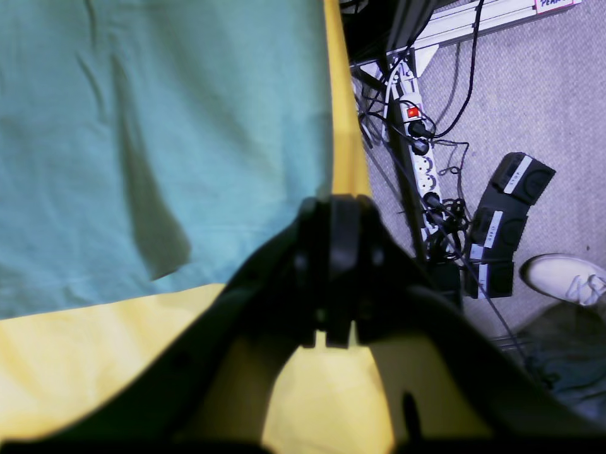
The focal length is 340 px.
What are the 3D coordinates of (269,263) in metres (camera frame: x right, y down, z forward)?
(-0.008, 0.009, 0.088)

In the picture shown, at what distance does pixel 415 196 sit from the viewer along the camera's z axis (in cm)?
83.5

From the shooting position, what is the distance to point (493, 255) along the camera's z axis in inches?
33.09

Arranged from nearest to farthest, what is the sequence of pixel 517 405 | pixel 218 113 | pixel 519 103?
pixel 517 405 → pixel 218 113 → pixel 519 103

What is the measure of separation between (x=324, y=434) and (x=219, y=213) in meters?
0.13

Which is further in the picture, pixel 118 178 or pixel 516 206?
pixel 516 206

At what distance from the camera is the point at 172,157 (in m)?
0.17

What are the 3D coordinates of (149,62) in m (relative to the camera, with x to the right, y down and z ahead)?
(-0.069, -0.075, 0.162)

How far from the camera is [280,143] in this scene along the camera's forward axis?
16.2cm

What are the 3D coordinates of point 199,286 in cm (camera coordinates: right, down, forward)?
(-5.3, 3.1, 18.0)

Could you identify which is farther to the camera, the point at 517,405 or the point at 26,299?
the point at 26,299

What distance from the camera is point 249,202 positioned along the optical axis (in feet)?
0.55

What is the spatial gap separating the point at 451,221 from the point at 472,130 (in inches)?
9.24

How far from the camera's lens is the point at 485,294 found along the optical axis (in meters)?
0.86

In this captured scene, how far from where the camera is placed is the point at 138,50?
161 mm

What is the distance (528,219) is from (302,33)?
929 millimetres

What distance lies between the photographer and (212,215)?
173 millimetres

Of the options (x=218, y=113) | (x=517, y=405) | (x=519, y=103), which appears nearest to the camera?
(x=517, y=405)

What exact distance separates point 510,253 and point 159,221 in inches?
35.61

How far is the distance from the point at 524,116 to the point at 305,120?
877 mm

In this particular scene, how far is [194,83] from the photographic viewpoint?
0.16 m

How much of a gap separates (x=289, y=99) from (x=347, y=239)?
9.2cm
